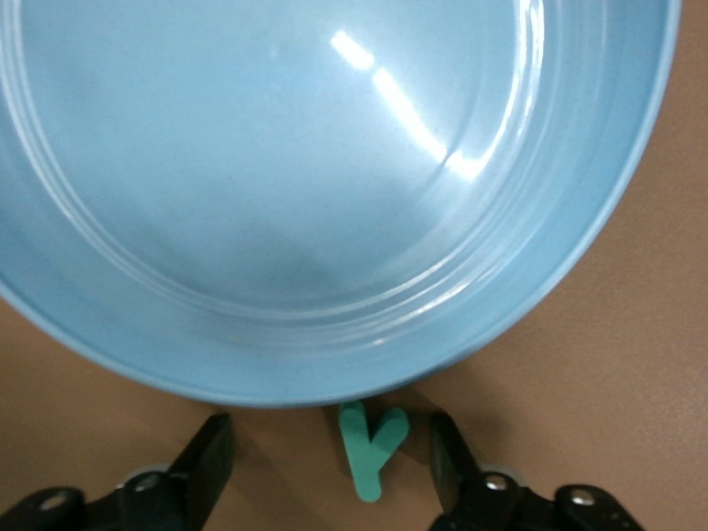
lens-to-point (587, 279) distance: 5.4 in.
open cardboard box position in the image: Open cardboard box not visible.
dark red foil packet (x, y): No dark red foil packet in this image.
